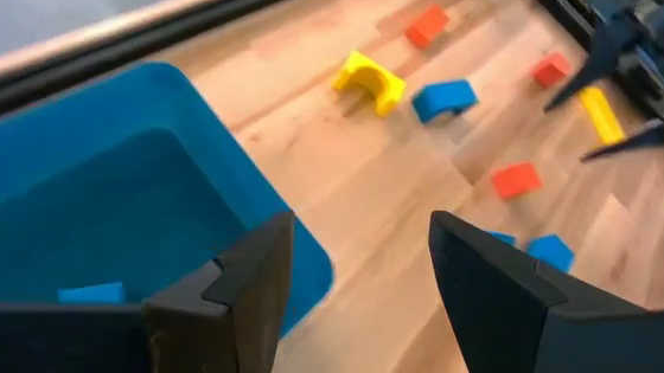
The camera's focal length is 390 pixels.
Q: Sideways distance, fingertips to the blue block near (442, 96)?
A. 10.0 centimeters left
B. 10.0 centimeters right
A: B
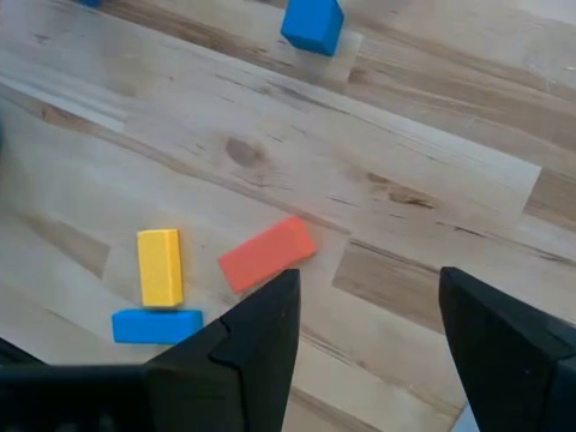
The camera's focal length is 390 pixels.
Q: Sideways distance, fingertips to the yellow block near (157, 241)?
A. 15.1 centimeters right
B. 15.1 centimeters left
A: B
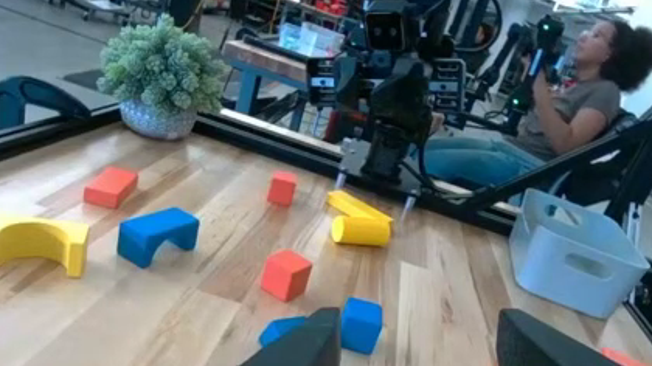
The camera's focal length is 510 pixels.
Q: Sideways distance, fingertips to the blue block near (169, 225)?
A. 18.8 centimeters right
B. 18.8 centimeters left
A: B
